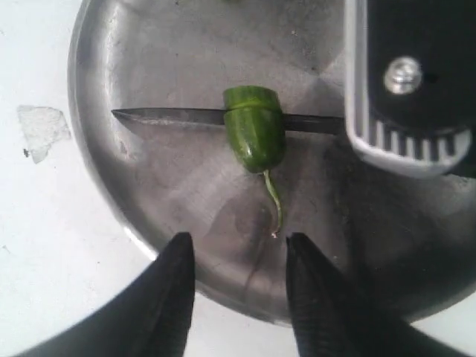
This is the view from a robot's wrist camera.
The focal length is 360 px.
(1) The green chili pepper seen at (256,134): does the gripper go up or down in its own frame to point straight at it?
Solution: Move up.
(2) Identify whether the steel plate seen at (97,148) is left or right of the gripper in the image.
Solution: Left, that's it.
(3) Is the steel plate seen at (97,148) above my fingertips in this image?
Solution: Yes.
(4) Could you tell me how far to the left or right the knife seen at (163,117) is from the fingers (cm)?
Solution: Should be 4.0 cm left.
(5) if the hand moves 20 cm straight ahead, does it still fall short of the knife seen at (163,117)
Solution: No
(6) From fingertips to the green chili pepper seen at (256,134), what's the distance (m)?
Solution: Distance is 0.057 m.
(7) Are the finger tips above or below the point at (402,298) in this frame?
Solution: The finger tips appear above the point at (402,298) in the frame.
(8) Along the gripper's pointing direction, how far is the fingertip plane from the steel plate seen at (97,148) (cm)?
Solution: Looks like 7.0 cm.
